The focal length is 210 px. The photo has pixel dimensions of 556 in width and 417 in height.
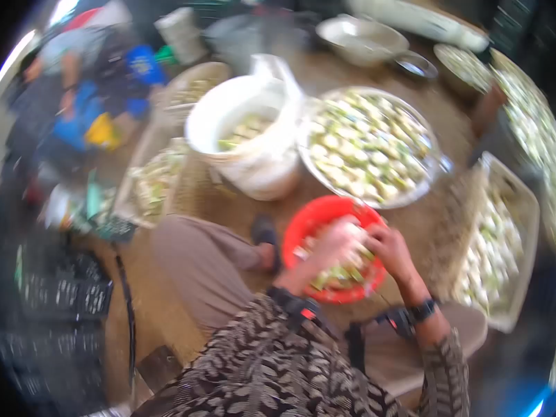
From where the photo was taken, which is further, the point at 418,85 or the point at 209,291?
the point at 418,85

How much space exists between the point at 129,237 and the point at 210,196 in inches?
24.93

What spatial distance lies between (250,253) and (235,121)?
0.43 metres

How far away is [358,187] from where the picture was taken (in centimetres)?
64.7

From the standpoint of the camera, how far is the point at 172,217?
40.1cm

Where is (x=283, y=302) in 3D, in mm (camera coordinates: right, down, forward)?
(7, 164, 346)

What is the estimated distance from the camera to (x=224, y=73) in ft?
3.62

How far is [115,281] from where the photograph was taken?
925 mm

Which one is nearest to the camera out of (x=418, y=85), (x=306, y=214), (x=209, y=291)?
(x=209, y=291)

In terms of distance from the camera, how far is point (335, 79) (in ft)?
3.77

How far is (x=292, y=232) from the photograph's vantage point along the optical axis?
1.971ft

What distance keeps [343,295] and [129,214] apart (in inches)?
34.43

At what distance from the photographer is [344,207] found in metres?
0.57

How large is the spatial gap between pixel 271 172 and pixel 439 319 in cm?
59.3

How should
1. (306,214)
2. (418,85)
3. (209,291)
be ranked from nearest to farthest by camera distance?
1. (209,291)
2. (306,214)
3. (418,85)

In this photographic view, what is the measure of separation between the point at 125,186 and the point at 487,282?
1450 mm

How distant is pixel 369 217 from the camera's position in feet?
1.79

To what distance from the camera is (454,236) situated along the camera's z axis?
21.94 inches

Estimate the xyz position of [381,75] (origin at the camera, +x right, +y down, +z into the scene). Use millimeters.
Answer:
(709, -957, 1156)

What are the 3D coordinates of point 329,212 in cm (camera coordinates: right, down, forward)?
(14.4, 1.0, 58.5)

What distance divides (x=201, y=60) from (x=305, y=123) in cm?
97.3

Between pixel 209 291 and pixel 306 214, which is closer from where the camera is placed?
pixel 209 291
